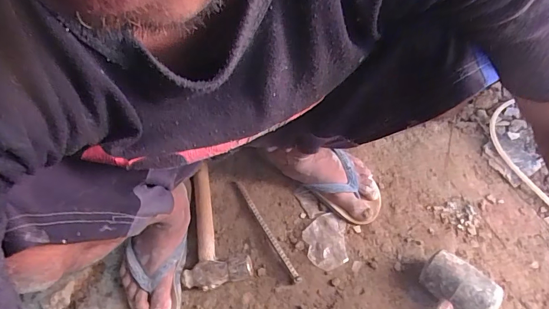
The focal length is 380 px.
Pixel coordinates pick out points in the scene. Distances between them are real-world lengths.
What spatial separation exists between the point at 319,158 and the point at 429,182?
0.224m

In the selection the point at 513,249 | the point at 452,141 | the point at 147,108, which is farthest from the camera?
the point at 452,141

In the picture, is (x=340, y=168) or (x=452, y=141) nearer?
(x=340, y=168)

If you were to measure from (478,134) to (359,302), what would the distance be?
0.456 meters

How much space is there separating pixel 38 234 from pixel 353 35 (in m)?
0.237

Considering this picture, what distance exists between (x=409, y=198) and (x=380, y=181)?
0.060 m

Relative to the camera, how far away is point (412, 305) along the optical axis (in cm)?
58.9

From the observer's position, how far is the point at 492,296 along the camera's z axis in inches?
20.86

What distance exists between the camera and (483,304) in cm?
52.5

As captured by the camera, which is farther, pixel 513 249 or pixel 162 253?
pixel 513 249

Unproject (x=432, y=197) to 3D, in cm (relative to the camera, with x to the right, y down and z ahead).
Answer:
(28.9, 7.9, 70.2)

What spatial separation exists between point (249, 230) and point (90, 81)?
0.499 m

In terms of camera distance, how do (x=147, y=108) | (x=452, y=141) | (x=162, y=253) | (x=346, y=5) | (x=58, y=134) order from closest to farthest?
(x=58, y=134), (x=346, y=5), (x=147, y=108), (x=162, y=253), (x=452, y=141)

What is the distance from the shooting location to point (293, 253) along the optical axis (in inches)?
25.78

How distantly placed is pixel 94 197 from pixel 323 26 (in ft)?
0.690

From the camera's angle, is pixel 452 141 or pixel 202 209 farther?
pixel 452 141

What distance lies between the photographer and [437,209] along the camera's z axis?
0.690 meters

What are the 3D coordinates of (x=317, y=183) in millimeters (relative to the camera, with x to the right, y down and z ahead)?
(74, 50, 661)

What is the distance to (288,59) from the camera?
0.264m

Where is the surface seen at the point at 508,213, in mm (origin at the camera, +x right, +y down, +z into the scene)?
(423, 107, 693)

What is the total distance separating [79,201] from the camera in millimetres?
281

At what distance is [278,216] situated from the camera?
2.257ft

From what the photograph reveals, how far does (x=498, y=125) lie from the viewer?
812 millimetres
